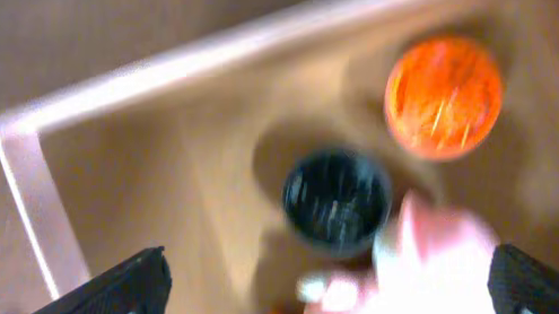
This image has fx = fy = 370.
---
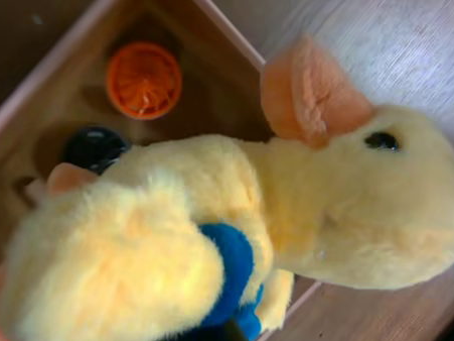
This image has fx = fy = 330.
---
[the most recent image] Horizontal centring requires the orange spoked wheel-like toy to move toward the right.
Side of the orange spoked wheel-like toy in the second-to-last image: right.
